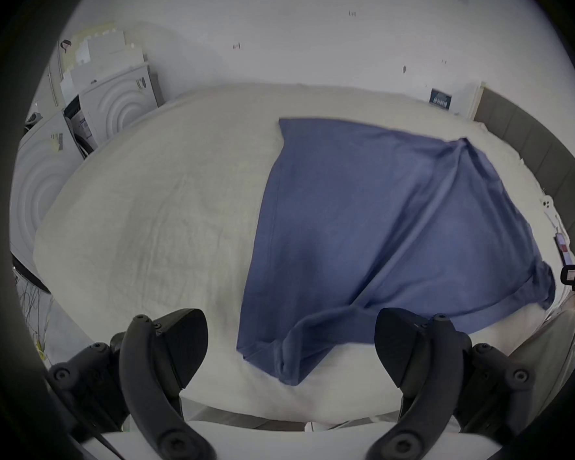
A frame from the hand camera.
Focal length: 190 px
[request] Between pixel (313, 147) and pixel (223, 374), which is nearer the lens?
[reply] Of pixel (223, 374) and pixel (313, 147), the lower depth value goes to pixel (223, 374).
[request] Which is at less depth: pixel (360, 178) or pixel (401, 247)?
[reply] For pixel (360, 178) versus pixel (401, 247), closer to the camera is pixel (401, 247).
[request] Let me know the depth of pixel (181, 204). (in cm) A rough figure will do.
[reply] Pixel (181, 204) sits 24 cm from the camera.
